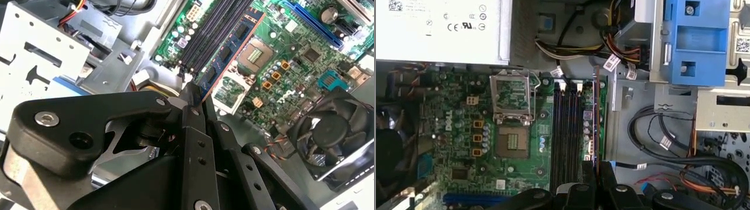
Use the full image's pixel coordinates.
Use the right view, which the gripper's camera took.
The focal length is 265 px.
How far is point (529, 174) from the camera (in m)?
0.35
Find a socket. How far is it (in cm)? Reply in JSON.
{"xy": [512, 141], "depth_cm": 34.2}
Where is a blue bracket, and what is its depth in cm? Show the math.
Location: (697, 24)
Edges: (663, 25), (728, 30)
Span in pixels = sqrt((728 - 663)^2 + (30 - 25)^2) = 65 px
Physical span: about 4.5 cm
Depth = focal length * physical span / span in pixels = 265 * 4.5 / 65 = 18.3 cm
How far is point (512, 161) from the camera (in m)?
0.34
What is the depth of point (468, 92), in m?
0.34
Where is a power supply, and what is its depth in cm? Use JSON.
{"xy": [433, 8], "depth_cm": 19.4}
